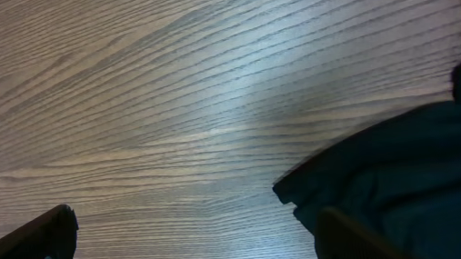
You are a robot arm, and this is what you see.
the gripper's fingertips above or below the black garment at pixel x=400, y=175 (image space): below
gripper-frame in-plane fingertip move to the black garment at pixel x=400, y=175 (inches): right 6.8, down 3.1
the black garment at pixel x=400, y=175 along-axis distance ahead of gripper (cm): 13.2
